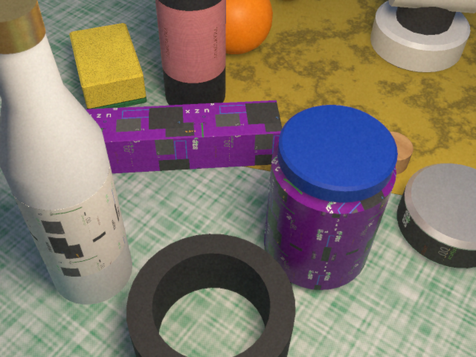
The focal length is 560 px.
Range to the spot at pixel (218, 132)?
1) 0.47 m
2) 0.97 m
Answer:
1) 0.47 m
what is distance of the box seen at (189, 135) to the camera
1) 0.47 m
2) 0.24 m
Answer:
1) 0.47 m
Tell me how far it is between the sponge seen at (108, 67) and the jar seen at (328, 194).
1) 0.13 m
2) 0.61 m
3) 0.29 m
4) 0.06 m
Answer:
3) 0.29 m
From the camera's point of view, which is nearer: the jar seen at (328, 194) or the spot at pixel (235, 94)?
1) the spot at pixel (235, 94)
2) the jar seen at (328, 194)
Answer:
2) the jar seen at (328, 194)
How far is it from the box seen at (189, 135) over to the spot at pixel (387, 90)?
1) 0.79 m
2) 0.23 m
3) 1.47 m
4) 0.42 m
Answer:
2) 0.23 m
